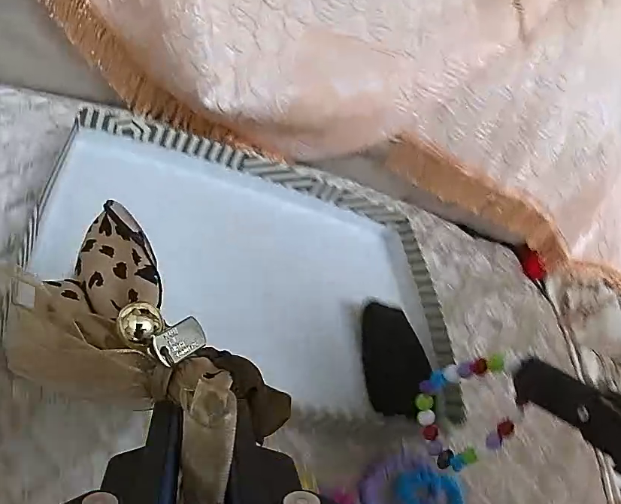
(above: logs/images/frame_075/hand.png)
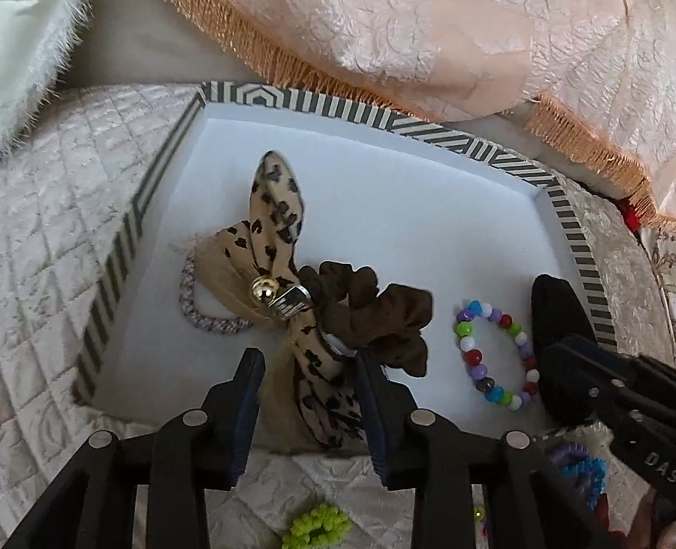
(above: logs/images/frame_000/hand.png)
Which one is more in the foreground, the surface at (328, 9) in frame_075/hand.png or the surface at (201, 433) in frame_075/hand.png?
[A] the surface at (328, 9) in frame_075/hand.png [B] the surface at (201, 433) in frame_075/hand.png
B
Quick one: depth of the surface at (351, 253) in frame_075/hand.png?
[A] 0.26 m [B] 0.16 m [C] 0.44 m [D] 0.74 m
C
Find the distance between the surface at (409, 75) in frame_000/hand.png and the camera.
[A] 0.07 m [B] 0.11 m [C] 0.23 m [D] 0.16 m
C
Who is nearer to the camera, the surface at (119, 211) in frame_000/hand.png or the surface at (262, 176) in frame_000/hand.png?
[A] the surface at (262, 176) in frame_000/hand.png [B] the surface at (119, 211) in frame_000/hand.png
A
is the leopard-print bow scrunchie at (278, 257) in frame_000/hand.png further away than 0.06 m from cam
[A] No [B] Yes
B
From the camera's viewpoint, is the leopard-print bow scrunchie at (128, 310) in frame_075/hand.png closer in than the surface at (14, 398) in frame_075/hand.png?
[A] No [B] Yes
B
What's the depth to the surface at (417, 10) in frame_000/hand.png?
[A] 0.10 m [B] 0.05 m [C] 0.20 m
C
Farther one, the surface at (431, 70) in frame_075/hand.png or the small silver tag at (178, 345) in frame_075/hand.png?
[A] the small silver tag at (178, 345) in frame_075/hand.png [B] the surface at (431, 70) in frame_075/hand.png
B
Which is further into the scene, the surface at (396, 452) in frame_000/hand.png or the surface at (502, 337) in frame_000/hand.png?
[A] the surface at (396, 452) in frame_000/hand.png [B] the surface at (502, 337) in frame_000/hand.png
B
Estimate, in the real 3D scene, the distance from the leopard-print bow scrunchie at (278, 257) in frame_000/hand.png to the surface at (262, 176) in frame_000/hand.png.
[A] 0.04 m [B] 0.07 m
A
